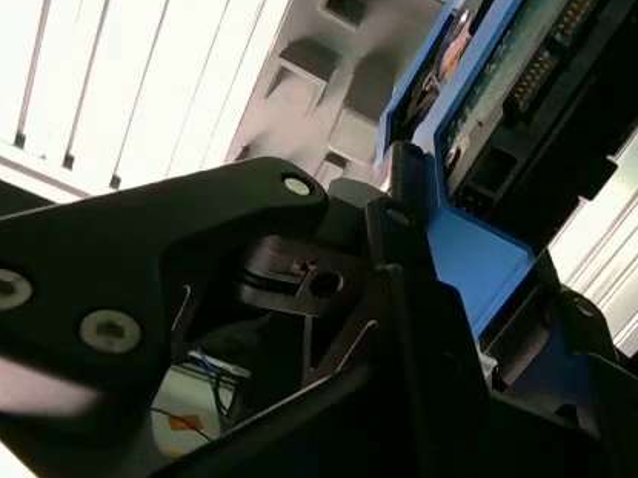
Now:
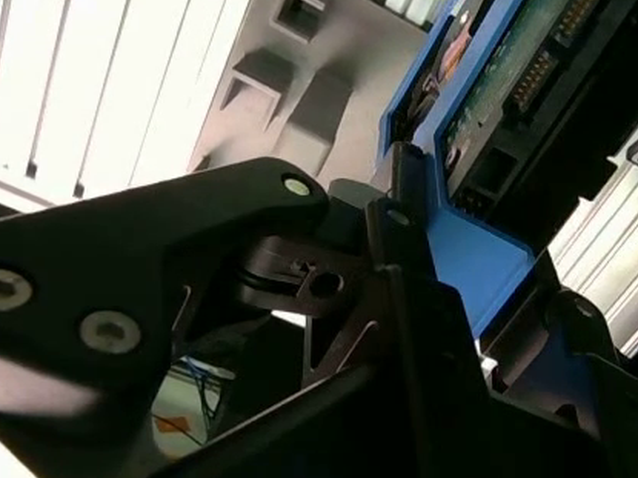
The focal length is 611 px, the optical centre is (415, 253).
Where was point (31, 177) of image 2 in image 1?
[68, 168]
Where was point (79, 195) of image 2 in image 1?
[113, 187]
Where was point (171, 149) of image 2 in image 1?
[209, 140]
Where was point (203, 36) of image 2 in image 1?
[246, 25]
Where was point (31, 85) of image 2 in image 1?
[70, 75]
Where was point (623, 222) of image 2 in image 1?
out of view
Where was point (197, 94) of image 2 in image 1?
[237, 84]
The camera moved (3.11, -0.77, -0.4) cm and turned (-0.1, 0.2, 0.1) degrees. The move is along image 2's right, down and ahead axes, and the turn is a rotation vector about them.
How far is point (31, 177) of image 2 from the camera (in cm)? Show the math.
Match in image 1: (68, 168)
Lens distortion: small
With the camera's turn undone = (68, 168) rotated by (0.1, -0.2, -0.1) degrees = (65, 167)
Disparity in x = 65 - 31 = 34 px
Pixels from centre = 65 - 415 = -350 px
Depth = (focal length * move right - pixels from centre * move ahead) / disparity = (611 * 3.11 - (-350) * (-0.4)) / 34 = (1900.21 - 140) / 34 = 1760.21 / 34 = 51.8 cm
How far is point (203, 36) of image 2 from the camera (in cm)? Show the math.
Match in image 1: (246, 25)
Lens distortion: small
With the camera's turn undone = (246, 25) rotated by (0.1, -0.2, -0.1) degrees = (243, 24)
Disparity in x = 243 - 203 = 40 px
Pixels from centre = 243 - 415 = -172 px
Depth = (focal length * move right - pixels from centre * move ahead) / disparity = (611 * 3.11 - (-172) * (-0.4)) / 40 = (1900.21 - 68.8) / 40 = 1831.41 / 40 = 45.8 cm
